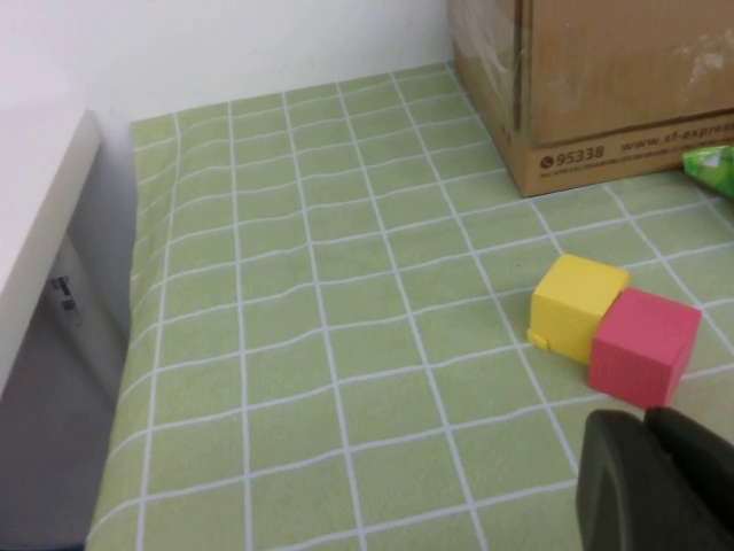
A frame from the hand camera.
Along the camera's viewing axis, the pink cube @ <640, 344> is 31.4 centimetres out.
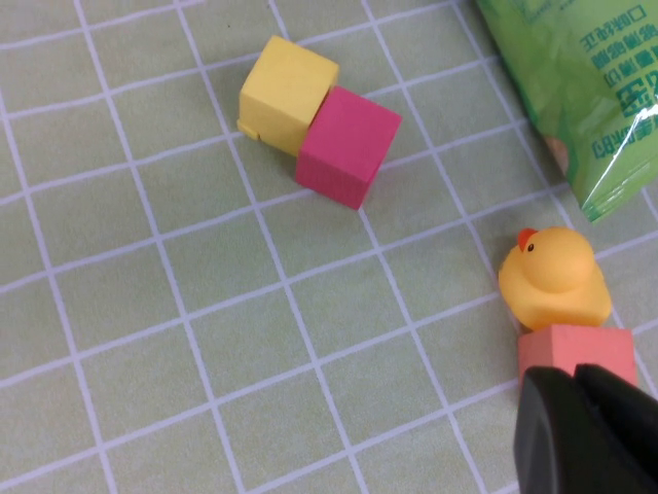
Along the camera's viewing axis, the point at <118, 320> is 28.6 centimetres out.
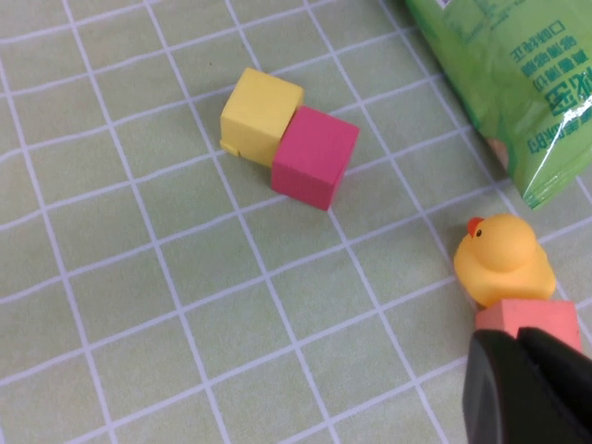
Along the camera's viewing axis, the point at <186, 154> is 33.6 centimetres out.
